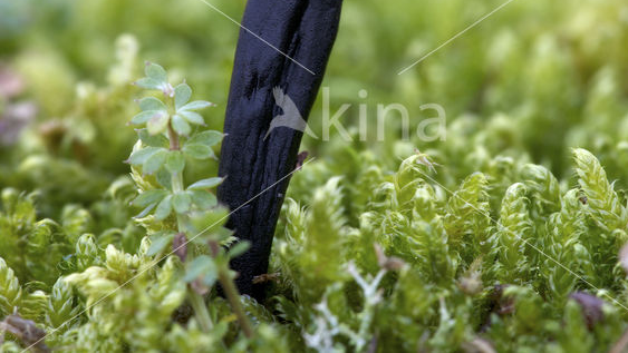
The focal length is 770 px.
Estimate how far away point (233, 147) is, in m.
0.09
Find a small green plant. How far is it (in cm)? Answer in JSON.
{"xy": [181, 198], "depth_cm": 8.0}
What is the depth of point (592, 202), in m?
0.09
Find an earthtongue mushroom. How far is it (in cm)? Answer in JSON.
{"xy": [278, 84], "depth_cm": 8.4}
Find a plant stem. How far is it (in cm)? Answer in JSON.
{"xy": [235, 302], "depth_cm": 7.5}
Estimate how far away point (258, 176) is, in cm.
8.6
